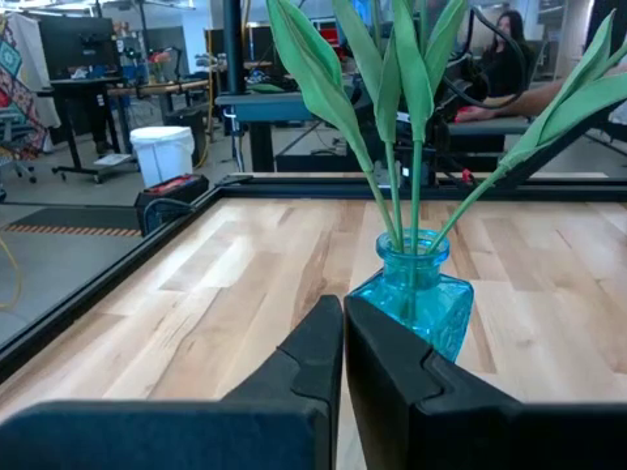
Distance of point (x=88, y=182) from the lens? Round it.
I'd say 404 centimetres.

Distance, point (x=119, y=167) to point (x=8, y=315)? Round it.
It's about 269 centimetres.

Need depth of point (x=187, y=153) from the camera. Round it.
Looks like 316 centimetres.

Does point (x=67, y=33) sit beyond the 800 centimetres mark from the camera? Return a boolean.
False

